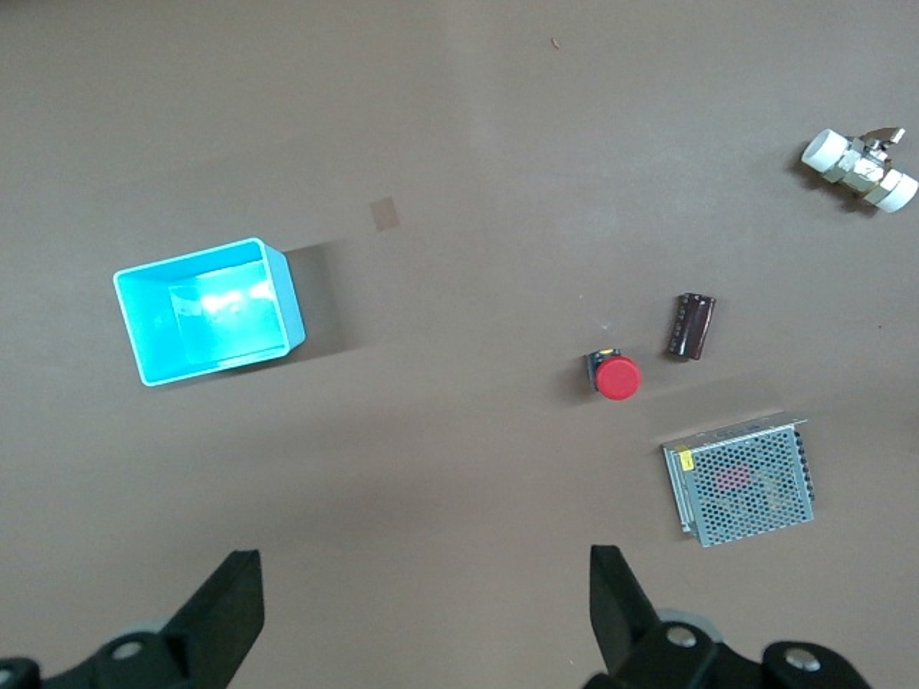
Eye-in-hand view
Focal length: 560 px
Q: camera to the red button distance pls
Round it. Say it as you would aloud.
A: Forty-nine centimetres
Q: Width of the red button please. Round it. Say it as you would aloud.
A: Four centimetres
